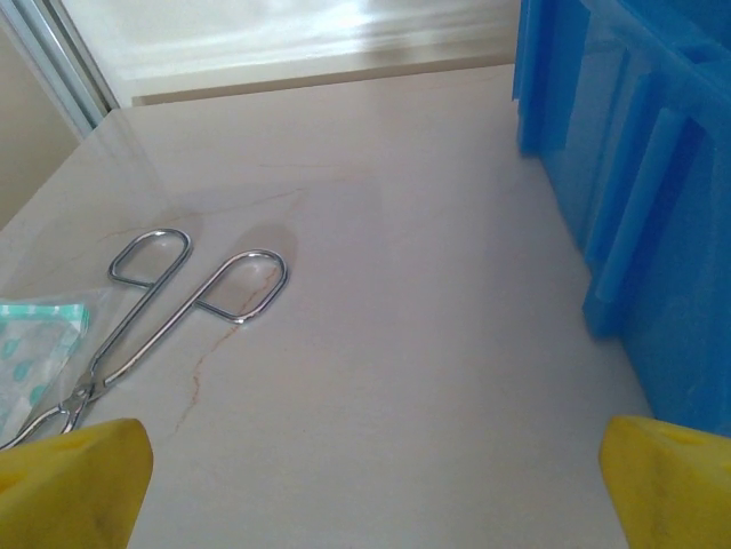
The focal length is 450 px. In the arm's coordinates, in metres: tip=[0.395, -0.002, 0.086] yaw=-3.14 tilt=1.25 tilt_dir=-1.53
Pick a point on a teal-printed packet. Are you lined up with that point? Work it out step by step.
Teal-printed packet: pixel (34, 344)
Where the gripper would land if lowered straight down: (398, 541)
Error right in the image: about -0.171 m
Error up in the image: about 0.088 m
Image right, in the arm's axes = (cos(yaw), sin(yaw)) = (cos(-3.14), sin(-3.14)) = (-1.000, -0.002)
Image up, in the arm's axes = (-sin(yaw), cos(yaw)) = (0.002, -1.000)
Move = error right * image right + error up * image up = -0.171 * (-1.000, -0.002) + 0.088 * (0.002, -1.000) = (0.171, -0.088) m
New position = tip + move = (0.395, -0.002) + (0.171, -0.088) = (0.566, -0.090) m
Distance to move = sqrt(0.171^2 + (-0.088)^2) = 0.192 m
Lined up (within 0.02 m)? 0.192 >= 0.02, so no
